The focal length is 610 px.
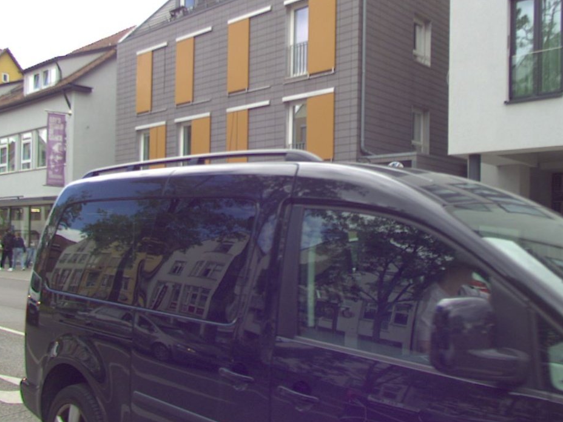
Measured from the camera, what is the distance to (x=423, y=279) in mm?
2912

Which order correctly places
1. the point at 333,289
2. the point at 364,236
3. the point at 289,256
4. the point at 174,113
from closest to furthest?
1. the point at 364,236
2. the point at 289,256
3. the point at 333,289
4. the point at 174,113

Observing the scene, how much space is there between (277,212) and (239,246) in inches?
7.8

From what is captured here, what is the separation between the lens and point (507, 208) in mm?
2114

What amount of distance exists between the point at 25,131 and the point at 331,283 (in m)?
29.3

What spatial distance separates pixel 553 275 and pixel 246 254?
1132 mm

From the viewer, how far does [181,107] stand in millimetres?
21088

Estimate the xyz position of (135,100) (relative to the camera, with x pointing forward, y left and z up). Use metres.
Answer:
(22.94, 5.53, 4.05)

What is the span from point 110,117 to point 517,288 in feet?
89.1

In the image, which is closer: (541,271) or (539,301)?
(541,271)

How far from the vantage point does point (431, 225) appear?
2.02 meters

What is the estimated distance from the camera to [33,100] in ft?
93.4

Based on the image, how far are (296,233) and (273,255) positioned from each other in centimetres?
13

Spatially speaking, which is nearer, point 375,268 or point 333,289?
point 375,268

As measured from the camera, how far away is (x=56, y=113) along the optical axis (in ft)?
91.1

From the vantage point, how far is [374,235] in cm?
211

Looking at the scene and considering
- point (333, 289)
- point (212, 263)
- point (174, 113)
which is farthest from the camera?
point (174, 113)

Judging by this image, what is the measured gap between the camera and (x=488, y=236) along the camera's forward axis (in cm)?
187

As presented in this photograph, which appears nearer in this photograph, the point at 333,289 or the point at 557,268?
the point at 557,268

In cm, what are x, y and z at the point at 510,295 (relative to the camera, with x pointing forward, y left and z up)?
(298, -112, -40)

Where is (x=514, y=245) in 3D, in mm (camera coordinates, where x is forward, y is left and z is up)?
(1853, -707, -102)

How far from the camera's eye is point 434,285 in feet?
9.15

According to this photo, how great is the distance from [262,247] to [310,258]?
0.20 metres
